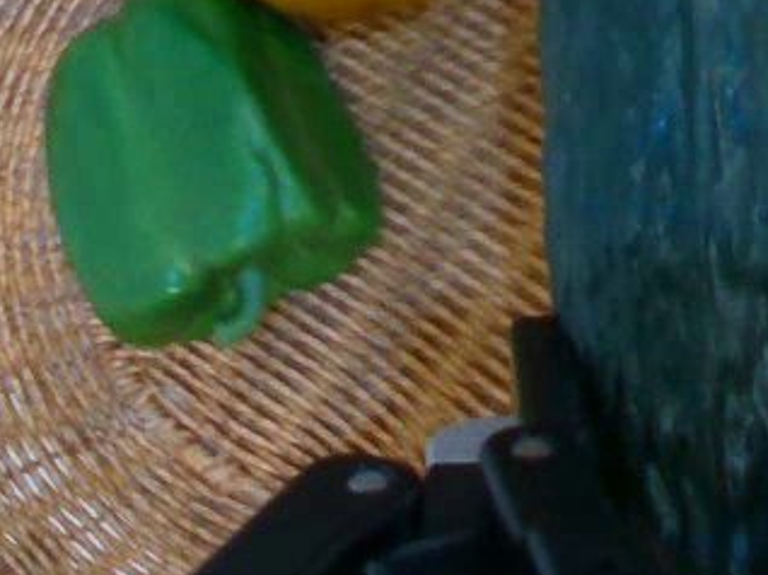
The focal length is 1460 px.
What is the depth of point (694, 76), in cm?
15.4
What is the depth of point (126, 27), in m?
0.35
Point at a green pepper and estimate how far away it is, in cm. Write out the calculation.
Location: (216, 182)
Edge pixels: (117, 15), (269, 300)
Apparent size = sqrt((269 - 117)**2 + (300 - 15)**2) = 323 px
Physical size ~ 7.9 cm
Depth = focal length * physical size / apparent size = 1460 * 7.9 / 323 = 35.7 cm
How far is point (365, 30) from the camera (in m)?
0.39
